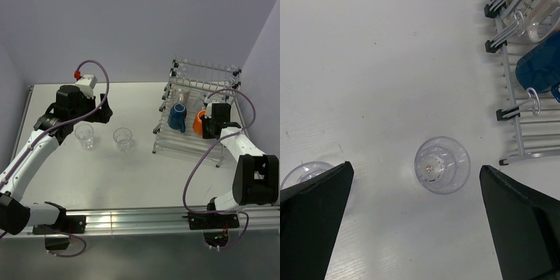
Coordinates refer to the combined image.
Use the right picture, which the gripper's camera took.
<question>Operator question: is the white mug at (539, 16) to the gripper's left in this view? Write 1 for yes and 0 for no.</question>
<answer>0</answer>
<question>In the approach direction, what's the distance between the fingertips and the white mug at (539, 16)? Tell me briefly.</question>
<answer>About 35.3cm.</answer>
